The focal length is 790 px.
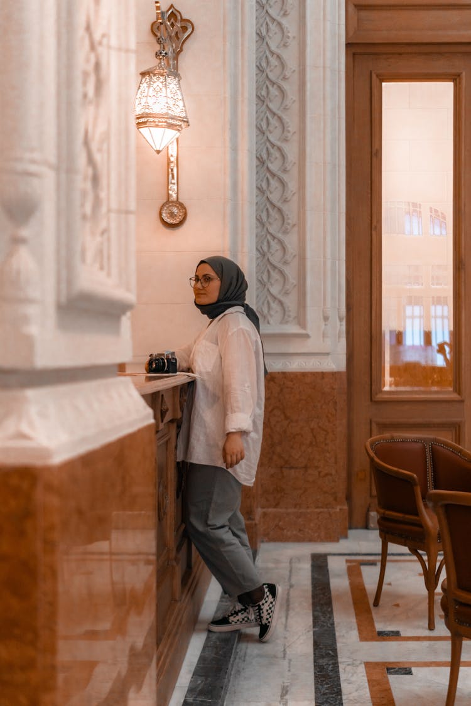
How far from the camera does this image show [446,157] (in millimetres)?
5727

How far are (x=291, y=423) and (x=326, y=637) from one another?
1917 millimetres

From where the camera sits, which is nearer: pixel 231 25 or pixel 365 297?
pixel 231 25

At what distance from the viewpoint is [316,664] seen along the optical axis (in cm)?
326

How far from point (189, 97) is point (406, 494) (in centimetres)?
256

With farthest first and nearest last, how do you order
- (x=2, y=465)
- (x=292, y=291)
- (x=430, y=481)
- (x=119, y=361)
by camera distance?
(x=292, y=291)
(x=430, y=481)
(x=119, y=361)
(x=2, y=465)

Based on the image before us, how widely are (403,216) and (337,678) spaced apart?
3553mm

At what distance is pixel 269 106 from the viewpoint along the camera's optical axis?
17.5 feet

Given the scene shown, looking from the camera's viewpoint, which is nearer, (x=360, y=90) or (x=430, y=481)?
(x=430, y=481)

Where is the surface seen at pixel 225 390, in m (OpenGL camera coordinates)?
(-0.04, -0.16, -3.33)

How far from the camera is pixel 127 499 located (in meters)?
1.00

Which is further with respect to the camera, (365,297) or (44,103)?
(365,297)

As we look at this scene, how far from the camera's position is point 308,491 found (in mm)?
5355

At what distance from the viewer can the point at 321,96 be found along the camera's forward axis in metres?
5.35

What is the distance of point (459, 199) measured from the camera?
18.7ft

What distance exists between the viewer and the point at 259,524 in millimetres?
5242

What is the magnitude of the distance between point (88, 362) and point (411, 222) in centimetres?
515

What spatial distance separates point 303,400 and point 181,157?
179 centimetres

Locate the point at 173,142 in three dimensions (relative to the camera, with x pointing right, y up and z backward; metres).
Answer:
(-0.36, 1.22, -4.55)

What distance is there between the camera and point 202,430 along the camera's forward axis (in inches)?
137

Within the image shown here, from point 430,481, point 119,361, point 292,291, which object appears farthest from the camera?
point 292,291

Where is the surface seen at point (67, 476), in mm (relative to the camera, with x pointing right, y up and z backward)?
(-156, -115, -734)

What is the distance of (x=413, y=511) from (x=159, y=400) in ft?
5.18
